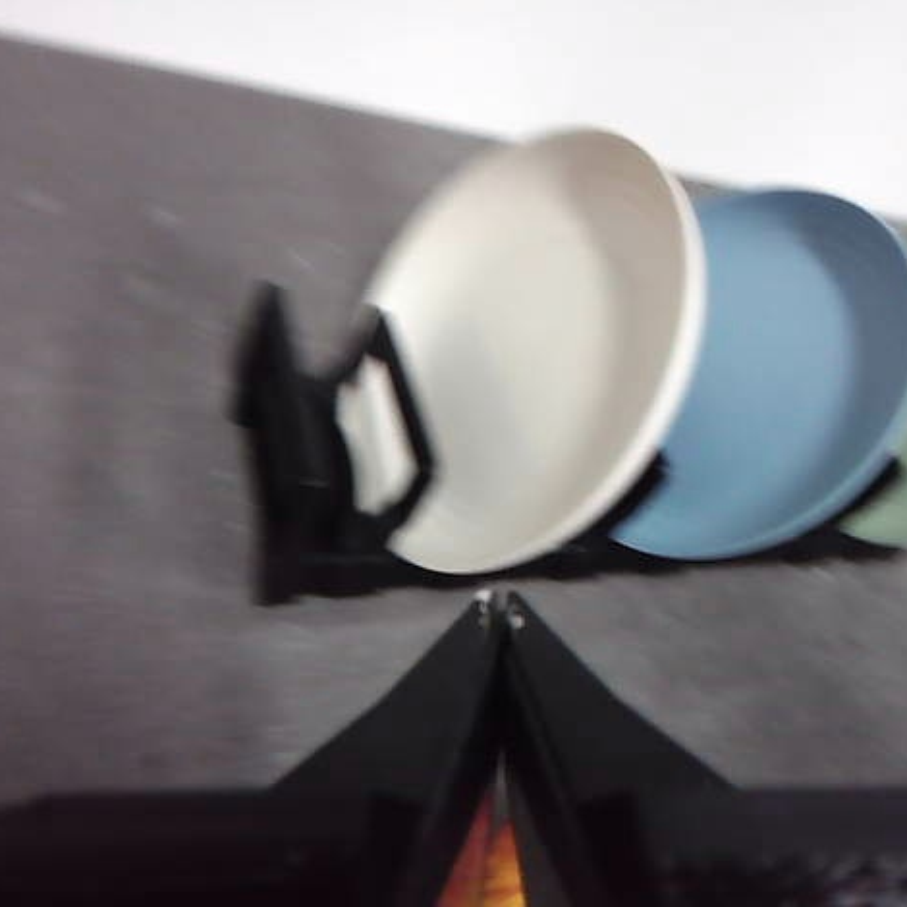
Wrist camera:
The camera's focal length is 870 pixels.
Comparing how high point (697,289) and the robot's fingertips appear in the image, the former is higher.
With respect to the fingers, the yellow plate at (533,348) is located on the right.
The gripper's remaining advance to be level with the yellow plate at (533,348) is 27.5 cm.
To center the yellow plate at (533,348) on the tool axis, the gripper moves 1.6 cm to the right and 2.7 cm down.
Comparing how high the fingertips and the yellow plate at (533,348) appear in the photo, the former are lower.
